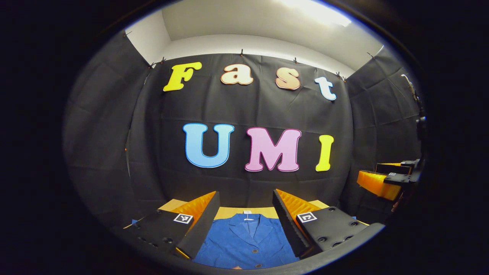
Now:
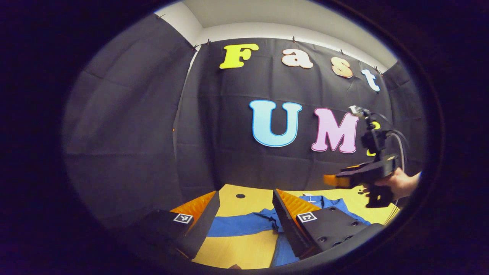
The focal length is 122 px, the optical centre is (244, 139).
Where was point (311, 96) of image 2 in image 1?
[245, 115]
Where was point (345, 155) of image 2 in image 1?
[285, 173]
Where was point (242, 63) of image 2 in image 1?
[182, 85]
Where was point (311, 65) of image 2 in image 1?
[250, 80]
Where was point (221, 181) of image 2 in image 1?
[169, 196]
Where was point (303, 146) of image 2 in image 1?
[238, 166]
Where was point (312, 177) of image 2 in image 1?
[250, 195]
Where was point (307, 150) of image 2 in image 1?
[242, 170]
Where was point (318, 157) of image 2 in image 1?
[254, 176]
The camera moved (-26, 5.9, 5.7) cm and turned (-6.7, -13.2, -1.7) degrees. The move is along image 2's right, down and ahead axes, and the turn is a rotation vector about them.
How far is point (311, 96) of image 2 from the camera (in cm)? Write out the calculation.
Same point in image 1: (245, 115)
Lens distortion: too large to triangulate
Depth ~ 68.4 cm
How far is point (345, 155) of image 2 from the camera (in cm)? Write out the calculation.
Same point in image 1: (285, 173)
Lens distortion: too large to triangulate
Depth ~ 63.4 cm
